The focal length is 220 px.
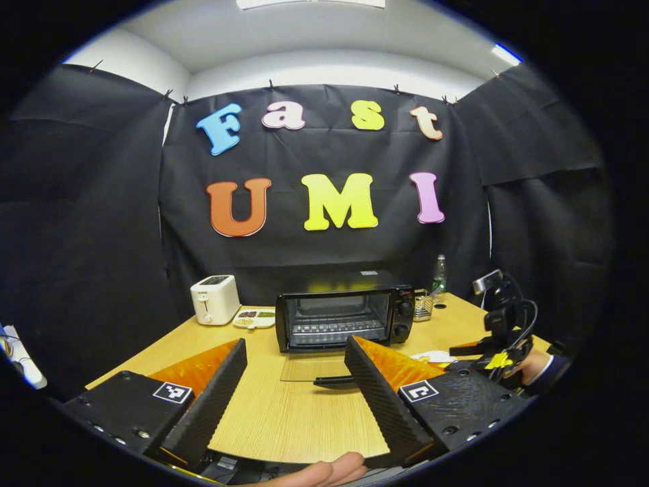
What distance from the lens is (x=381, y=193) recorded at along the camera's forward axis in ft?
3.313

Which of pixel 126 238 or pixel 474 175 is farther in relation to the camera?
pixel 474 175

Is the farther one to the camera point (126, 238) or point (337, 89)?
point (337, 89)

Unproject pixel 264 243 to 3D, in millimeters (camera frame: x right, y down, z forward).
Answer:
(-268, -2, 945)

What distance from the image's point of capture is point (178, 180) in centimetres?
85.9

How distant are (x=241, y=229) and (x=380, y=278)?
2.185 ft

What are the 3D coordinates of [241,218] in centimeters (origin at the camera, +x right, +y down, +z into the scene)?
(-38.4, -13.6, 94.1)

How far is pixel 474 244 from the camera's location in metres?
0.977

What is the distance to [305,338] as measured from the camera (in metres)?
0.501

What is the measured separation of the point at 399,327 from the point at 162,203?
1.165 m

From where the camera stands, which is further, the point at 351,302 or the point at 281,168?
the point at 281,168

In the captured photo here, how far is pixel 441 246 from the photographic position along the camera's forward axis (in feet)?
3.272

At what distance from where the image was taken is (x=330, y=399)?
312mm

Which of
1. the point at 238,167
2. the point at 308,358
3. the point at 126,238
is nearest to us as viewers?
the point at 308,358

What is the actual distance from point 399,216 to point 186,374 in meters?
1.039

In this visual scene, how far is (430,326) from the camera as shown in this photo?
1.889 ft

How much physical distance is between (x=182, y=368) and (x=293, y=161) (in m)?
1.043

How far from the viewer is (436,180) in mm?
983

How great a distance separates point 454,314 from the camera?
2.045ft

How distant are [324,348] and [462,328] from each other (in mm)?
428

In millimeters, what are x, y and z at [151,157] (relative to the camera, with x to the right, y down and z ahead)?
(-848, -512, 743)

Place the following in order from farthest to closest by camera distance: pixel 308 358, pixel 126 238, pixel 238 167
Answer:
pixel 238 167 > pixel 126 238 > pixel 308 358

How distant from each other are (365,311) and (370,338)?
151 mm
